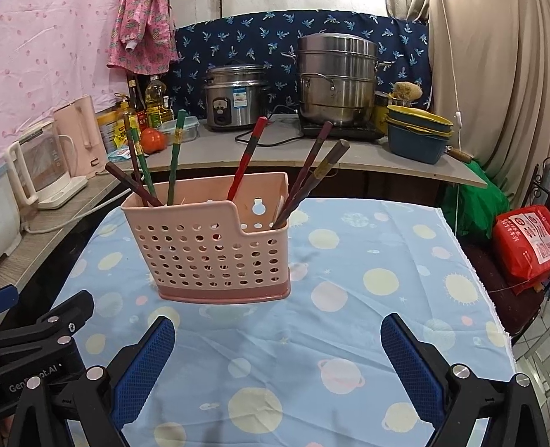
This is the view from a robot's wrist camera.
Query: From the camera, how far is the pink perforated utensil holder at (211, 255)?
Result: about 27.4 centimeters
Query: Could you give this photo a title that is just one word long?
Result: Kitchen
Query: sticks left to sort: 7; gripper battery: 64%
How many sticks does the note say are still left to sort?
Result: The note says 7 sticks are left to sort.
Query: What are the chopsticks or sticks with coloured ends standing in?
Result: The pink perforated basket
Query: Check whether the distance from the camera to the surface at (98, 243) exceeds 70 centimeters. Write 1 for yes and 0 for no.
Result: 0
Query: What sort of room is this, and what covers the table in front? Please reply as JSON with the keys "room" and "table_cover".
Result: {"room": "kitchen", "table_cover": "light blue cloth with pale planets and spots"}
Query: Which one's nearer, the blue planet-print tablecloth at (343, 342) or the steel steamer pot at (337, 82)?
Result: the blue planet-print tablecloth
